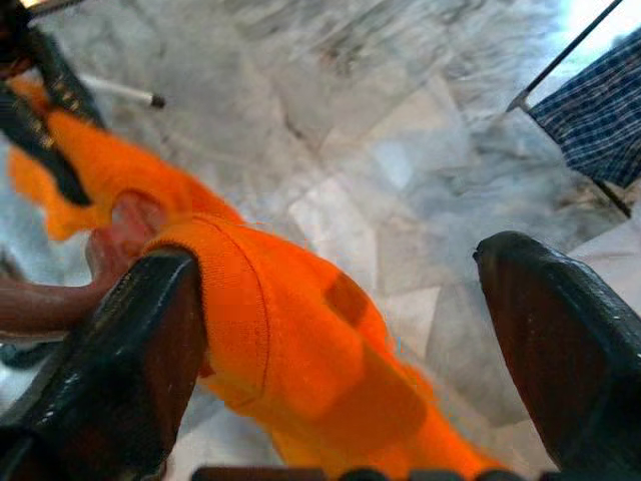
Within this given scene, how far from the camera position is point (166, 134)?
3.080ft

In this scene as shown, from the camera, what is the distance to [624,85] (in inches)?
20.91

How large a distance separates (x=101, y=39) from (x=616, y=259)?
119.7cm

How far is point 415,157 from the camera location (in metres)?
1.027

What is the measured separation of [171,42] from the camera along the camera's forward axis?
105.1cm

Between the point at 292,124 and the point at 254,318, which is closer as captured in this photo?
the point at 254,318

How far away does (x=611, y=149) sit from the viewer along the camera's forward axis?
0.590 meters

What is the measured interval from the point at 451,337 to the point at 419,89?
680 mm

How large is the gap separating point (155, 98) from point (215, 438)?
745 mm

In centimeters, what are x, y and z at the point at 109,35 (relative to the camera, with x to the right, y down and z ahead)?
(-53.7, -51.2, 102.9)

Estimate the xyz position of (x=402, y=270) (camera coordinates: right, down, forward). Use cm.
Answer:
(18.2, 7.5, 90.0)

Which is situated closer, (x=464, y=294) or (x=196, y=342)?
(x=196, y=342)

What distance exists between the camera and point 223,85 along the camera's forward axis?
1020 millimetres

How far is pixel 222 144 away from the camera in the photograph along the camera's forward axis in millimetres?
952

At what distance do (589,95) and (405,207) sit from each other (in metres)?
0.456

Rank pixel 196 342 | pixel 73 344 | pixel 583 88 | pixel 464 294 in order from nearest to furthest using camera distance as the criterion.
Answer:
pixel 73 344 < pixel 196 342 < pixel 583 88 < pixel 464 294

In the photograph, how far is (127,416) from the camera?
62 mm

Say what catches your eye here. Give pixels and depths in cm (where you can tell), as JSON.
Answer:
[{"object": "hanger", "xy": [50, 306]}, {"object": "cloth", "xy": [270, 330], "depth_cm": 9.5}]
